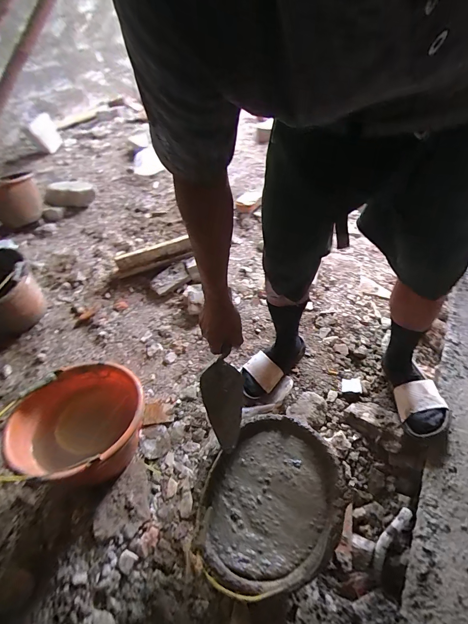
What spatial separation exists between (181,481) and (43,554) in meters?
0.327

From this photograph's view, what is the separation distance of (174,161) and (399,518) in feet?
2.653

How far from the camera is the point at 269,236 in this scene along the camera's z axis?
607 millimetres

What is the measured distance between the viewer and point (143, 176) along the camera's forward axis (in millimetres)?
1704

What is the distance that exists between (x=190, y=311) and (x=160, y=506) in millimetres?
552

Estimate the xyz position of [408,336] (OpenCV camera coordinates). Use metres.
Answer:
(0.456, 0.065, 0.779)

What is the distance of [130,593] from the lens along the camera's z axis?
0.605 m

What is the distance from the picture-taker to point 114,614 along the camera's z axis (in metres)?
0.589

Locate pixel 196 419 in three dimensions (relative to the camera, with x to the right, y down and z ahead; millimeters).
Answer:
(-103, 294, 817)

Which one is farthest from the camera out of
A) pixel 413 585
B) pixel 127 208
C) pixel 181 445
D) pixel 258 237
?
pixel 127 208

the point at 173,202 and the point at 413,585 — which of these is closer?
the point at 413,585

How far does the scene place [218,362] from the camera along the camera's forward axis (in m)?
0.593

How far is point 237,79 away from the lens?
226 mm

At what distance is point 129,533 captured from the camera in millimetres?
661

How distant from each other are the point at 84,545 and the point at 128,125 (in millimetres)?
2574

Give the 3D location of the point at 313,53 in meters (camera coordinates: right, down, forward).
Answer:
(0.053, -0.170, 0.197)

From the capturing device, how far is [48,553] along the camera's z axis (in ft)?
2.182

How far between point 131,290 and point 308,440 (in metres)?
0.826

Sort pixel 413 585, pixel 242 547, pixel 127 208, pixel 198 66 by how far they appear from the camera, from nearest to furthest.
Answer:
pixel 198 66, pixel 242 547, pixel 413 585, pixel 127 208

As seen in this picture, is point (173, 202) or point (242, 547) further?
point (173, 202)

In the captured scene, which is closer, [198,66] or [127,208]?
[198,66]

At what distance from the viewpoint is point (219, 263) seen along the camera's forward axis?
484 millimetres

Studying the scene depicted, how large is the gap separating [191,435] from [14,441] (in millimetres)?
393
